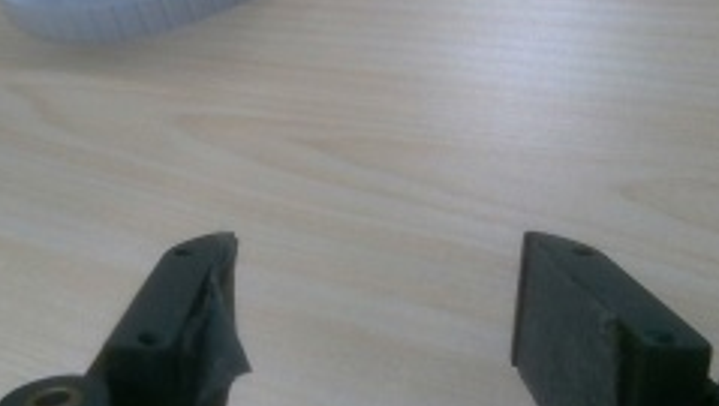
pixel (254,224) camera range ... 19.4 cm.
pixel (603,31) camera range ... 23.7 cm.
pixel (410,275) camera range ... 17.5 cm.
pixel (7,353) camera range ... 17.2 cm.
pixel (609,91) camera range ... 21.4 cm.
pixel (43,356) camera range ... 17.0 cm.
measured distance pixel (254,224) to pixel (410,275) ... 5.1 cm.
